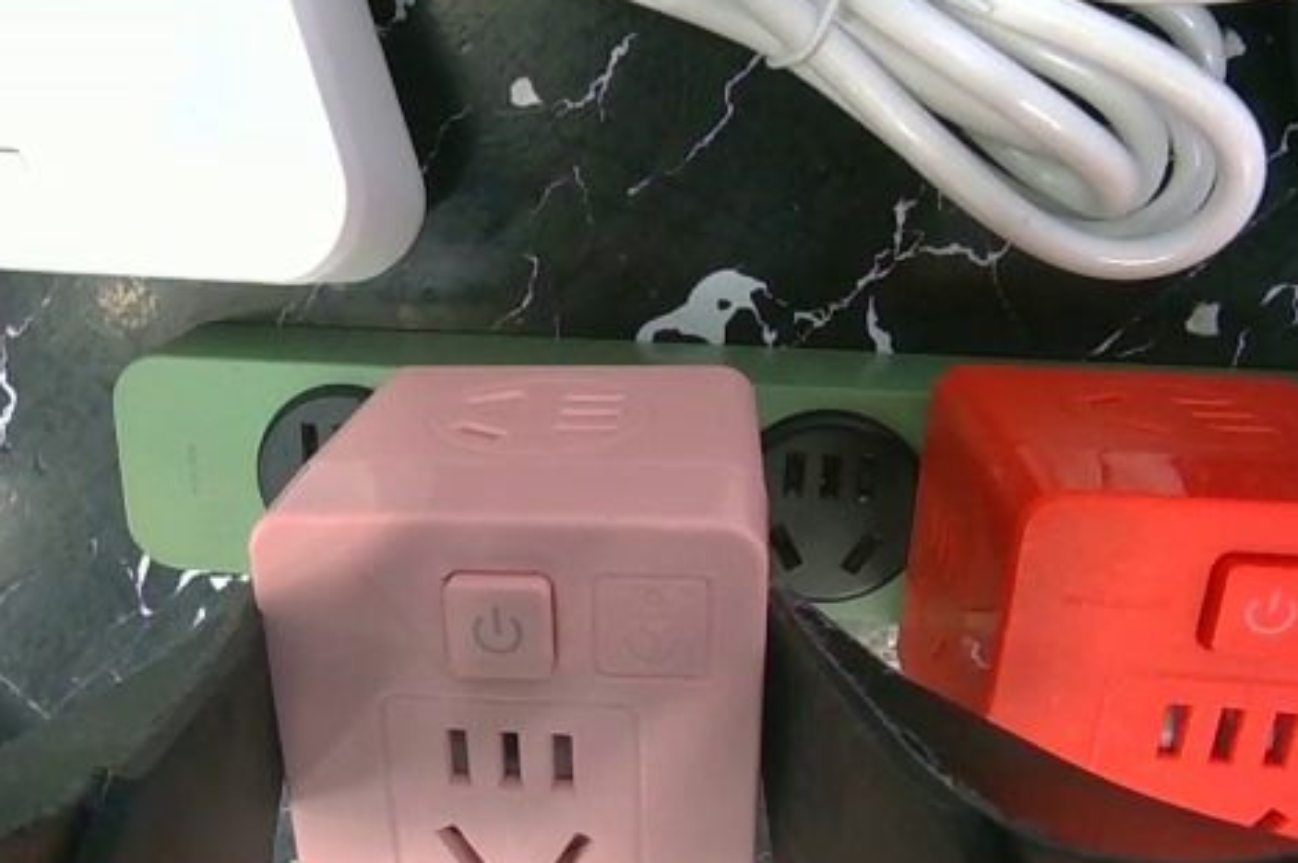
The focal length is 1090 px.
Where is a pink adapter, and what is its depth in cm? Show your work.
Location: (513, 576)
Edge pixels: (268, 638), (763, 657)
Apparent size = √((763 − 268)² + (657 − 638)²) = 495 px
Actual size ≈ 5.7 cm
Depth = focal length × actual size ÷ apparent size = 1090 × 5.7 ÷ 495 = 12.6 cm
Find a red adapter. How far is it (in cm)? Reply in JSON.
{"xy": [1166, 562], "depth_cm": 12.9}
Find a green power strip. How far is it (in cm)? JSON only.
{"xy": [200, 405], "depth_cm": 20.9}
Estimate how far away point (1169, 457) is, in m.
0.139
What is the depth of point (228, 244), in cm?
17.7
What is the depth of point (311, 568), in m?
0.122
